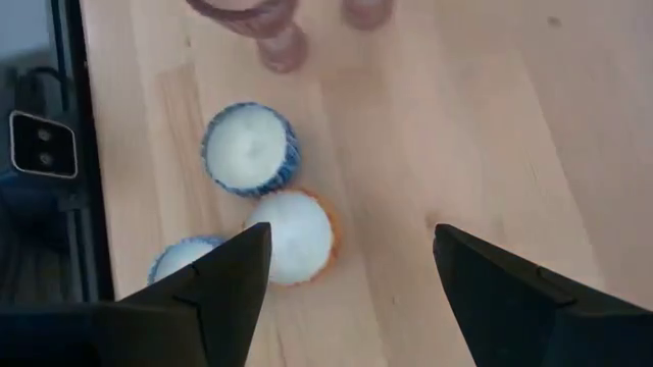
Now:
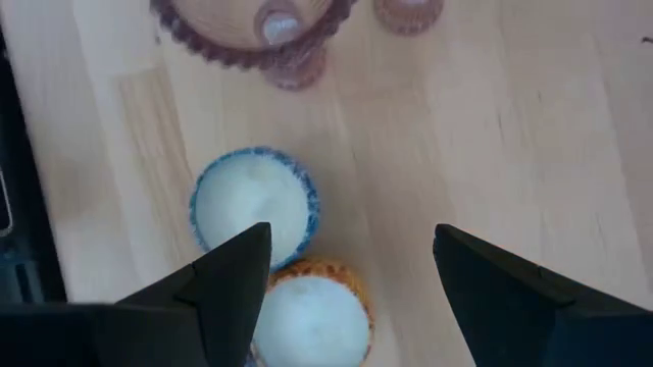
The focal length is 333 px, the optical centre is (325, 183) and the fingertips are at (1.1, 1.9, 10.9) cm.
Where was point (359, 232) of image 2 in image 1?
[332, 178]
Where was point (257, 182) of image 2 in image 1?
[251, 127]
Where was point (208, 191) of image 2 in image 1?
[217, 134]
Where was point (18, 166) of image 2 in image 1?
[85, 136]
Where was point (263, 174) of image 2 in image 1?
[256, 122]
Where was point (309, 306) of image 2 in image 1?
[287, 223]
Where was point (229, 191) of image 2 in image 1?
[231, 134]
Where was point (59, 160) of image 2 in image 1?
[113, 132]
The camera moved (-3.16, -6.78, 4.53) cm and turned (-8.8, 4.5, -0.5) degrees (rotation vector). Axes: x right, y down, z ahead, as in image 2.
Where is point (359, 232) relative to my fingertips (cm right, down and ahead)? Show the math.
Match in image 1: (332, 178)
Lens distortion: small
With the camera's turn undone = (332, 178) rotated by (8.8, -4.5, 0.5) degrees = (306, 126)
Shift in y = 126 - 232 = -106 px
Pixels from centre = 126 - 183 = -57 px
Depth = (focal length * move down - pixels from centre * move ahead) / shift = (333 * (-6.78) - (-57) * 4.53) / (-106) = (-2257.74 - (-258.21)) / (-106) = -1999.53 / (-106) = 18.9 cm
Right of the camera = (x - centre x) * depth / focal length = (359 - 325) * 18.9 / 333 = 1.9 cm
Down from the camera = (y - centre y) * depth / focal length = (232 - 183) * 18.9 / 333 = 2.8 cm
From the fingertips = (right, down, depth) - fingertips = (1.9, 2.8, 18.9) - (1.1, 1.9, 10.9) = (0.8, 0.9, 8.0) cm
Is that point where the fingertips would close? no
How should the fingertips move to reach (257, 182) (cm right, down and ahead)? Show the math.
Match in image 1: (251, 127)
Lens distortion: small
With the camera's turn undone = (251, 127) rotated by (8.8, -4.5, 0.5) degrees = (220, 70)
Shift in y = 70 - 182 = -112 px
Pixels from centre = 70 - 183 = -113 px
Depth = (focal length * move down - pixels from centre * move ahead) / shift = (333 * (-6.78) - (-113) * 4.53) / (-112) = (-2257.74 - (-511.89)) / (-112) = -1745.85 / (-112) = 15.6 cm
Right of the camera = (x - centre x) * depth / focal length = (257 - 325) * 15.6 / 333 = -3.2 cm
Down from the camera = (y - centre y) * depth / focal length = (182 - 183) * 15.6 / 333 = 0.0 cm
From the fingertips = (right, down, depth) - fingertips = (-3.2, 0.0, 15.6) - (1.1, 1.9, 10.9) = (-4.3, -1.9, 4.7) cm
Is that point where the fingertips would close? no
